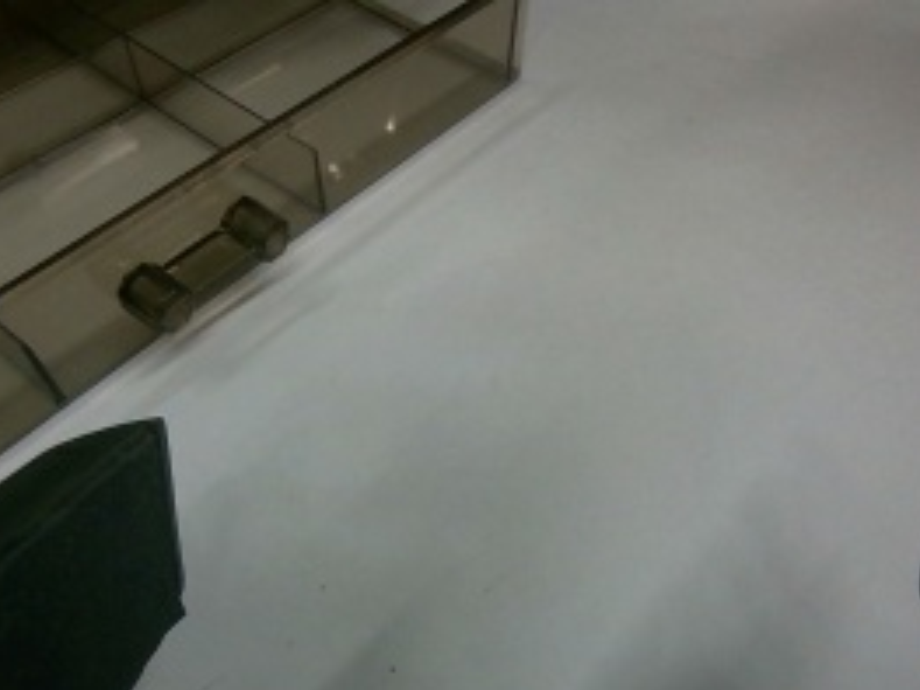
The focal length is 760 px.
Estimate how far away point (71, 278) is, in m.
0.131
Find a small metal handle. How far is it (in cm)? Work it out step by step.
Pixel: (166, 288)
Edges: (135, 314), (273, 213)
Size in pixels = sqrt((273 - 135)^2 + (314 - 213)^2) = 171 px
Actual size: about 3.4 cm
Depth = focal length * actual size / size in pixels = 760 * 3.4 / 171 = 15.1 cm
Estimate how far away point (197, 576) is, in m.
0.128
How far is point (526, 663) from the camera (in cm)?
12.3
